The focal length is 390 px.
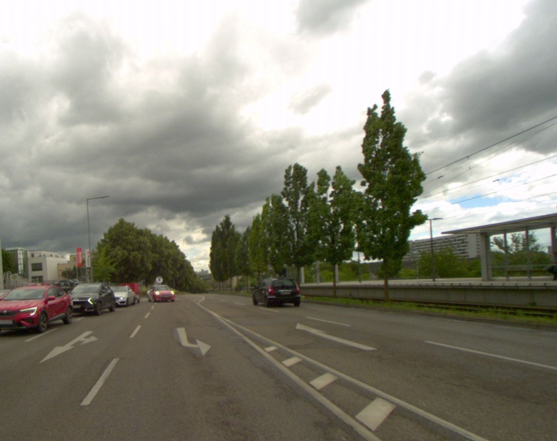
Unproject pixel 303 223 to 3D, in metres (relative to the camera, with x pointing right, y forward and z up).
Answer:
(1.46, 29.70, -0.29)

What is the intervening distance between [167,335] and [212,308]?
10.9 metres

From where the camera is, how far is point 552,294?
63.3 feet

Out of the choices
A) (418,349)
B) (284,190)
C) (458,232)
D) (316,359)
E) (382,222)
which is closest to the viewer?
(316,359)

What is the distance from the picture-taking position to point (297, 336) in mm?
11071

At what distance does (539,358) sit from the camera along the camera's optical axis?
8462mm

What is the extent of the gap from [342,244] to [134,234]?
37.9 metres

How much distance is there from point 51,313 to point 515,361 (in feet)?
39.9

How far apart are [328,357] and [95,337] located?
6843 mm

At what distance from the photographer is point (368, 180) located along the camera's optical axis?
20451 millimetres

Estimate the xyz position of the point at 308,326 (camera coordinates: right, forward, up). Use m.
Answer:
(0.90, 13.33, -3.52)

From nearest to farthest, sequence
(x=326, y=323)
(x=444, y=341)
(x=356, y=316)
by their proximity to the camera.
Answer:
(x=444, y=341) → (x=326, y=323) → (x=356, y=316)

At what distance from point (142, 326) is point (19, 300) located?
4.61 metres

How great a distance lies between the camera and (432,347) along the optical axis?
9489 mm

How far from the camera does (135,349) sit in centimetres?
872

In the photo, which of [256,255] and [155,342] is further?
[256,255]

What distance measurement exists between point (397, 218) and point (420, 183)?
171 cm

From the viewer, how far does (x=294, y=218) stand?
29.6m

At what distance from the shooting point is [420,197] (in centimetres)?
2026

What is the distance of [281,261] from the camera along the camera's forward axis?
114 feet

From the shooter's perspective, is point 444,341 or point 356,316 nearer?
point 444,341

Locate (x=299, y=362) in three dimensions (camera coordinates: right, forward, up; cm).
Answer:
(38, 777, -279)
